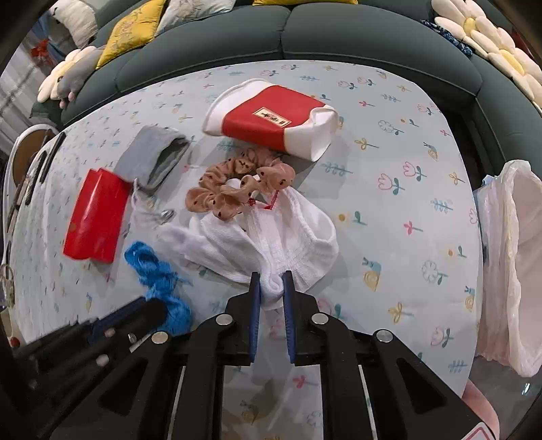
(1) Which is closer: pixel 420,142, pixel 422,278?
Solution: Pixel 422,278
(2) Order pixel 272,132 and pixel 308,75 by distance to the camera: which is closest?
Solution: Pixel 272,132
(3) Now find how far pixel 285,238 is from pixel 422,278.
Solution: Approximately 0.105 metres
